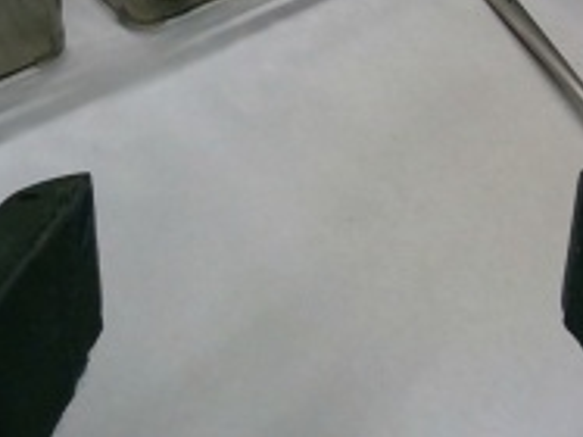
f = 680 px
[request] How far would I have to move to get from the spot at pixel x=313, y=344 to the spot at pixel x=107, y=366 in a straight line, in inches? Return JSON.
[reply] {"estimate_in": 2.2}
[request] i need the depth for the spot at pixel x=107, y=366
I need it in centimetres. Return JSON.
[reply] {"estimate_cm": 17.6}
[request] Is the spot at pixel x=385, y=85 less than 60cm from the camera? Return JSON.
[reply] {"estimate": true}
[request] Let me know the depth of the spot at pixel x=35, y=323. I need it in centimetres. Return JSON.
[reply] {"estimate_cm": 7.7}
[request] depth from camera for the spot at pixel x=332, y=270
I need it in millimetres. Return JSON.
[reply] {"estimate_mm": 206}
